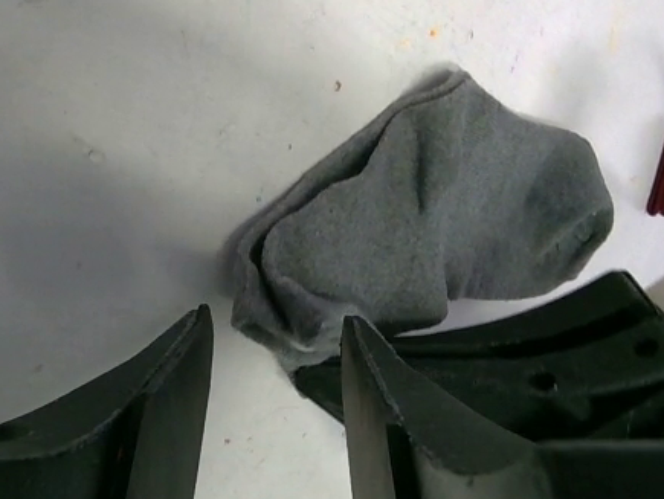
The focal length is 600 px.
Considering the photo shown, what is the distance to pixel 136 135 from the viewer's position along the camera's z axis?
0.14m

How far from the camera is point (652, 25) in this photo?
0.32 meters

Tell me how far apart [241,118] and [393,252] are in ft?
0.27

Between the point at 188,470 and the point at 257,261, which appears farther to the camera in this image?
the point at 257,261

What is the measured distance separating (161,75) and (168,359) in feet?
0.22

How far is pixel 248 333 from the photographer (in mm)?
185

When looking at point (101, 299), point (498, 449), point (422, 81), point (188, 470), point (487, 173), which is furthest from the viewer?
point (487, 173)

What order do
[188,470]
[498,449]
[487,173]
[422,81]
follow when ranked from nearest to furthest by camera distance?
[498,449], [188,470], [422,81], [487,173]

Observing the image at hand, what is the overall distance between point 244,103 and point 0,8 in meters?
0.06

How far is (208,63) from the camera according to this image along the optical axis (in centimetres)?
14.1

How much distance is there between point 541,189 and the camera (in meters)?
0.27

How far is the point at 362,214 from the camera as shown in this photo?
0.20 metres

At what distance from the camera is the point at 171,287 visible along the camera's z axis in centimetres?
16.2

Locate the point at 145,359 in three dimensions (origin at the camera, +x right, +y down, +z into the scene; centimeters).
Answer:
(-3.4, 2.0, 10.6)

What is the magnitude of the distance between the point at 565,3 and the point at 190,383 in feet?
0.72

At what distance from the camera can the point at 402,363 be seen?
4.31 inches

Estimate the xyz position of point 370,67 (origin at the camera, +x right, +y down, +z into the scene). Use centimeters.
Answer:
(1.1, -5.5, 18.1)

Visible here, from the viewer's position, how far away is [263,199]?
0.568 ft

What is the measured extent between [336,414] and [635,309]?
0.358ft

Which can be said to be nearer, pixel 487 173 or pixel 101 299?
pixel 101 299

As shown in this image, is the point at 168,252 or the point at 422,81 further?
the point at 422,81

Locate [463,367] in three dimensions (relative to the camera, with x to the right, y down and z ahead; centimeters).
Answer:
(4.4, 4.0, 20.5)

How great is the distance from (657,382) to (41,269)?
0.581ft
